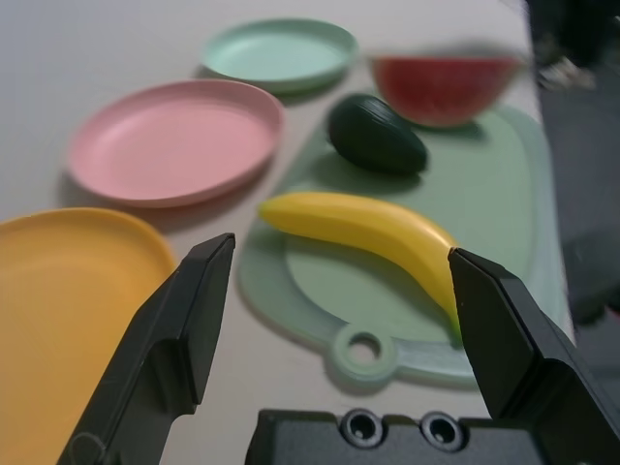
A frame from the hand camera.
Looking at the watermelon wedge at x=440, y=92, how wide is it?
It measures about 5.9 cm.

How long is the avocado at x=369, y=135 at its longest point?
8.3 cm end to end.

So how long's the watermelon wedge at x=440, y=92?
Estimated 10.4 cm.

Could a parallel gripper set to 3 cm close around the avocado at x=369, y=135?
No.

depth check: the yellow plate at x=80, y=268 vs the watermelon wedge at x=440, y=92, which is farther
That would be the watermelon wedge.

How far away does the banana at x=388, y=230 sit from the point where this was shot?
About 23.2 cm from the camera.

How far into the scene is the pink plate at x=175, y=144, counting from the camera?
I'd estimate 35.6 cm.

